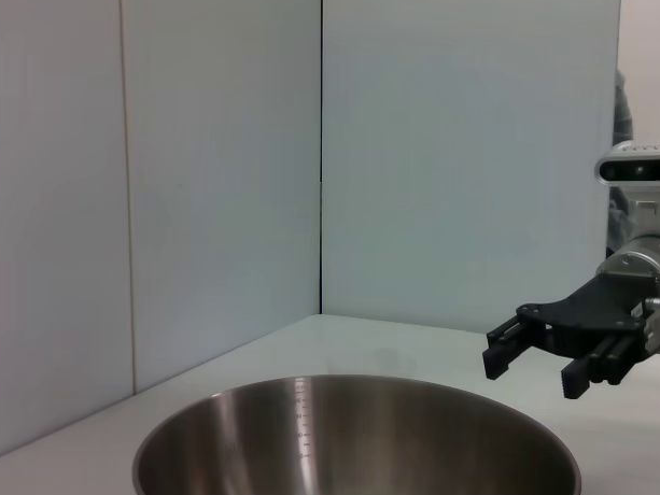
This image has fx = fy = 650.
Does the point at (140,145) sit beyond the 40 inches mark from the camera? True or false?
False
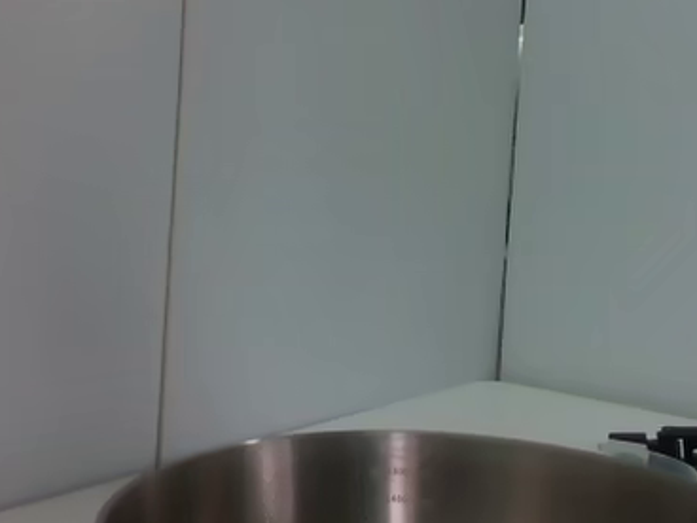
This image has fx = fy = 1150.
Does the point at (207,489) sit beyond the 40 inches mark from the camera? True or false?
False
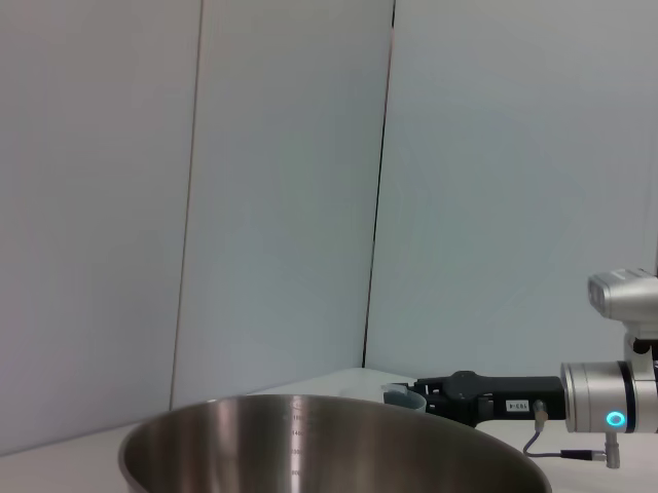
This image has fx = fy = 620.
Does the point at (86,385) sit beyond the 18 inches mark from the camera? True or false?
True
